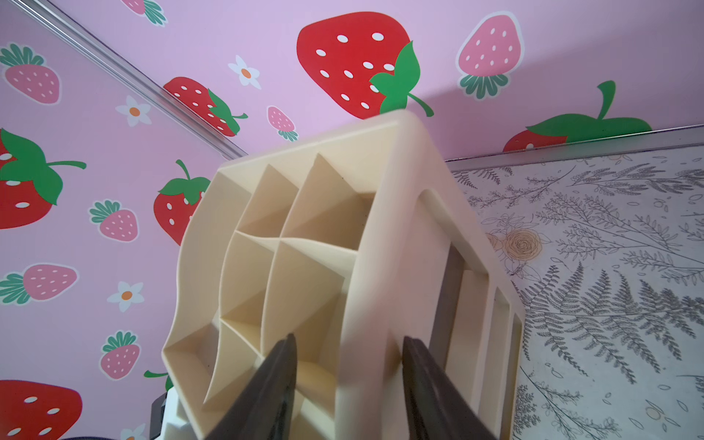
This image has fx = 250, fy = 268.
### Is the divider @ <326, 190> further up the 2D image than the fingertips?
yes

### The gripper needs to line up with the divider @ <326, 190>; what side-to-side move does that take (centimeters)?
left: 1.4 centimeters

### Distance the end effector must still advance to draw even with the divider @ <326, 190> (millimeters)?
76 millimeters

